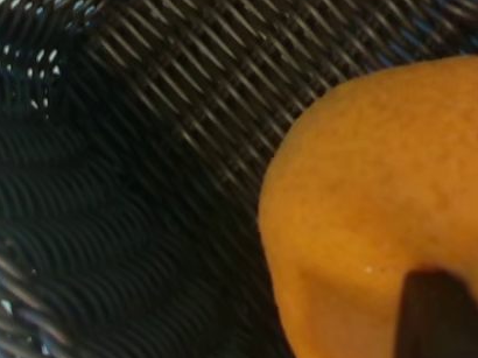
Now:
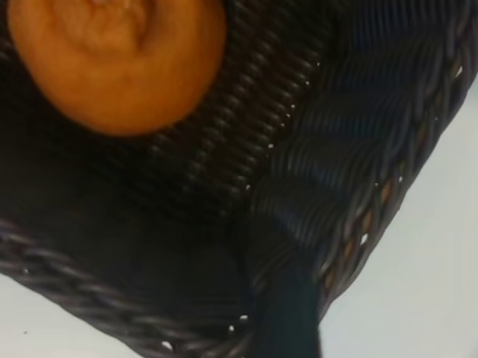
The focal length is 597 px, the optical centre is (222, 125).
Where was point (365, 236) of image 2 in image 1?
out of view
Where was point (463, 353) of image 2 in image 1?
out of view
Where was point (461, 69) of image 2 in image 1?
out of view
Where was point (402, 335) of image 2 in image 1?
out of view
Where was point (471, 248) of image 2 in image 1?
out of view
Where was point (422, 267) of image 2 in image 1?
out of view
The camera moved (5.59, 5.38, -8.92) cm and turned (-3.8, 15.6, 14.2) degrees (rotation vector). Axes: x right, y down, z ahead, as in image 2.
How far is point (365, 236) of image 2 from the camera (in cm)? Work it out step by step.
Same point in image 1: out of view, so can't triangulate
Depth by eye ≈ 20.4 cm
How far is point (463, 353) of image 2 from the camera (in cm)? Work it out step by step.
Same point in image 1: out of view, so can't triangulate
Depth by eye ≈ 30.6 cm
